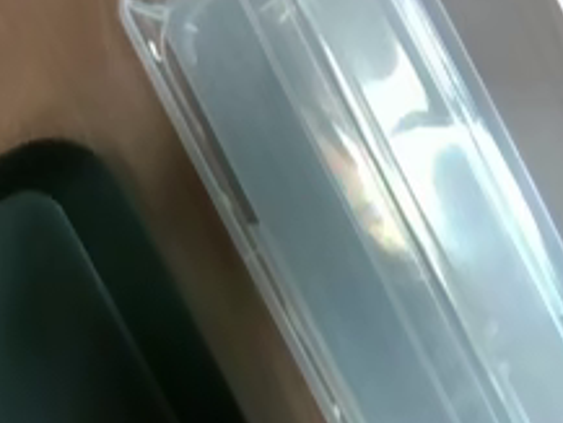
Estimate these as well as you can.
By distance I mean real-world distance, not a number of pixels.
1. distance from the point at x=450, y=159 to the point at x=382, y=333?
My estimate is 11.6 centimetres.
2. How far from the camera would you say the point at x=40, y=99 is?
About 31.0 centimetres from the camera.
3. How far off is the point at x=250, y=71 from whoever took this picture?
Around 30.1 centimetres.
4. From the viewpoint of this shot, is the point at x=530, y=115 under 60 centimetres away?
yes
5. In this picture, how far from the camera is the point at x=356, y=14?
It's roughly 38.5 centimetres from the lens.
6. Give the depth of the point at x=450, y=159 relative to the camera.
39.5 centimetres or so.
